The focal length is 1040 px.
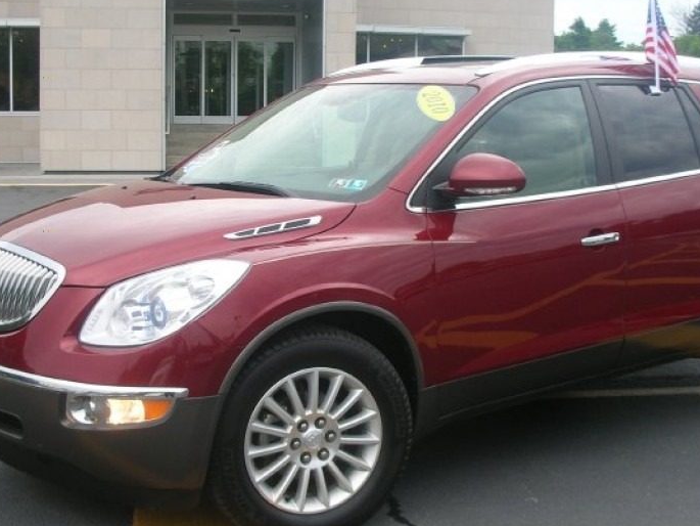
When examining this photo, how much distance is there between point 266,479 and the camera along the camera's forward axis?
12.3 ft

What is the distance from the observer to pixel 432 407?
415cm

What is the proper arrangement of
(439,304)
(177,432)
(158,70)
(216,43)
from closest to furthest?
1. (177,432)
2. (439,304)
3. (158,70)
4. (216,43)

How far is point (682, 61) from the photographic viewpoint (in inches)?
228

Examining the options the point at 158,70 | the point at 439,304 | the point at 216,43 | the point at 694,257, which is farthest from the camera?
the point at 216,43

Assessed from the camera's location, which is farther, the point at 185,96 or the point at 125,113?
the point at 185,96

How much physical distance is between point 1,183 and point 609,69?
16967mm

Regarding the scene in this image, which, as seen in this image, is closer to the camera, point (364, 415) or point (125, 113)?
point (364, 415)

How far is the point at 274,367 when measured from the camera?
12.0 ft

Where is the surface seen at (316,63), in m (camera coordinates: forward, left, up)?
(26.71, 0.86, 5.08)

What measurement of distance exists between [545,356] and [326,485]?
1197 millimetres

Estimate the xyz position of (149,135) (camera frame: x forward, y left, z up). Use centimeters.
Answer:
(2387, 457, 290)

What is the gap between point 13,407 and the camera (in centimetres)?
358

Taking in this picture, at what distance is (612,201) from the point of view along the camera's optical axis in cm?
476

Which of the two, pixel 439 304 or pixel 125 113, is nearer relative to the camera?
pixel 439 304

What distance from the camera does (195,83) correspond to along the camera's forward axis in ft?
95.2

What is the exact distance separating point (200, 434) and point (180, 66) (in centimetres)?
2652

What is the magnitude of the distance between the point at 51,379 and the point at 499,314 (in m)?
1.82

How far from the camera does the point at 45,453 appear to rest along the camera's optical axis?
11.6 feet

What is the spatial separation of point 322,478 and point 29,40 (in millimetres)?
27654

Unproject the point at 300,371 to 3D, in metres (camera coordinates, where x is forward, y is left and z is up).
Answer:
(3.73, 0.18, -0.39)

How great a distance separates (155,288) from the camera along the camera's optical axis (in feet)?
11.5

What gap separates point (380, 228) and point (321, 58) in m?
21.3
